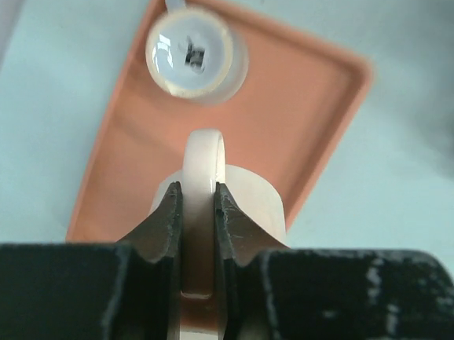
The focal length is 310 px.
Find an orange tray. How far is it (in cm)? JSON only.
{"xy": [283, 123], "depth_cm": 31.3}
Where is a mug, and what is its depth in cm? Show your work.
Position in the image: (196, 56)
Edge pixels: (170, 93), (218, 16)
Size in pixels = √((218 − 170)² + (93 − 16)²) = 91 px
Real size ≈ 6.5 cm
Distance from the camera = focal length × real size ÷ size in pixels = 310 × 6.5 ÷ 91 = 22.1 cm
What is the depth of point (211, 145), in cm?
13.2
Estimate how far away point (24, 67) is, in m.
0.370
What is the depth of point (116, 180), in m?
0.364
